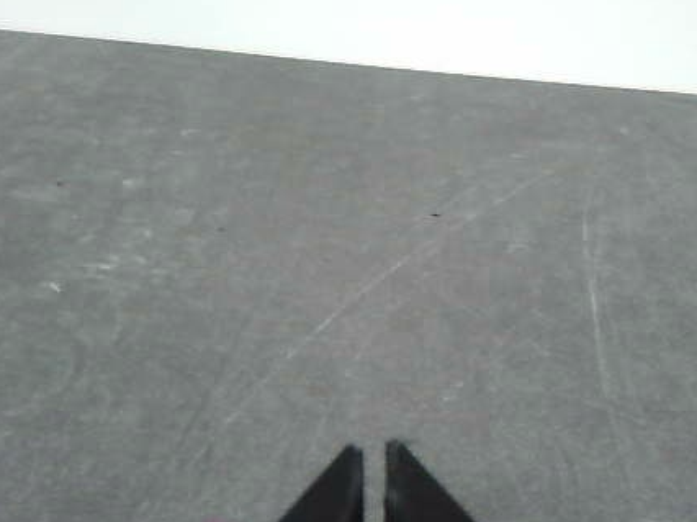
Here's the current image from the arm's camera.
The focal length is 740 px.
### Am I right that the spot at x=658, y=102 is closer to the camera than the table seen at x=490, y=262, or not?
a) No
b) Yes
a

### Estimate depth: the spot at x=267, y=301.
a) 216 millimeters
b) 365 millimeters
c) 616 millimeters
b

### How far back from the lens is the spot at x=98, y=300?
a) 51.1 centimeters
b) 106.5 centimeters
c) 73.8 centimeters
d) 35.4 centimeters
d

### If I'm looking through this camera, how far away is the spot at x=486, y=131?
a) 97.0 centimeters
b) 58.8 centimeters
b

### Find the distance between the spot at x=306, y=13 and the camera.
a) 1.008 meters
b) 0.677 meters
b

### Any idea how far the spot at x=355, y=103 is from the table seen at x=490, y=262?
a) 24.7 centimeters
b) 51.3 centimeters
a

